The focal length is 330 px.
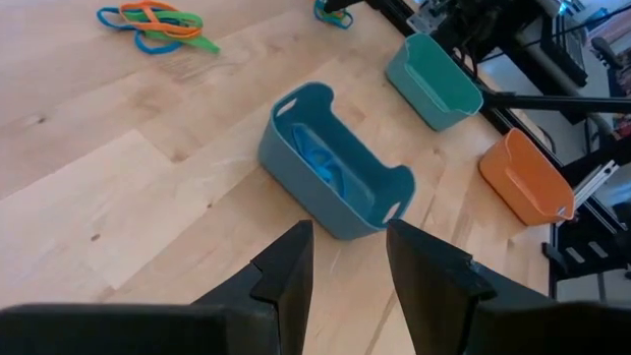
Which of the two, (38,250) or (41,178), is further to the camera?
(41,178)

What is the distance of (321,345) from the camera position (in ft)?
0.895

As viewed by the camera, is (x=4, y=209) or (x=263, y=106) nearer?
(x=4, y=209)

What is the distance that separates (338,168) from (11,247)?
0.277 meters

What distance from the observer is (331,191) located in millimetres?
280

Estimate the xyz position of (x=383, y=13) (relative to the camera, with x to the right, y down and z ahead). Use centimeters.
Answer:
(13.1, -31.7, 63.7)

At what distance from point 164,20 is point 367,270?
0.327m

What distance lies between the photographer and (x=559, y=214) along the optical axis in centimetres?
50.3

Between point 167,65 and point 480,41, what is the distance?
0.546m

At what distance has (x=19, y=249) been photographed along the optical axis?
0.207 metres

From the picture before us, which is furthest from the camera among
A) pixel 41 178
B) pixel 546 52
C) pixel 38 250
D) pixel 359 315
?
pixel 546 52

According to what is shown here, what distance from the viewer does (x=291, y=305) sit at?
71 mm

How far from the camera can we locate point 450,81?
1.836ft

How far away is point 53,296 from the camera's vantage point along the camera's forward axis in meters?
0.204

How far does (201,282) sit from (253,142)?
0.147 metres

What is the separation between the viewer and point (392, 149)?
1.477 feet

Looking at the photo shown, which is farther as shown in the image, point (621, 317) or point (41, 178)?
point (41, 178)

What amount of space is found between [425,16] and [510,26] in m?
0.320

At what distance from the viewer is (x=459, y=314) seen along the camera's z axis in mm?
61

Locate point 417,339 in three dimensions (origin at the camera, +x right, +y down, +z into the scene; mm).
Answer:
(26, 41, 81)

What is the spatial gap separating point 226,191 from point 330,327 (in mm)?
150

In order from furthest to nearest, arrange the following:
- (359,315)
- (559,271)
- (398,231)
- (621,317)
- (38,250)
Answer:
(559,271) → (359,315) → (38,250) → (398,231) → (621,317)

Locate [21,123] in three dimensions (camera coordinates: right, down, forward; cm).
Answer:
(-21.5, -3.9, 24.1)
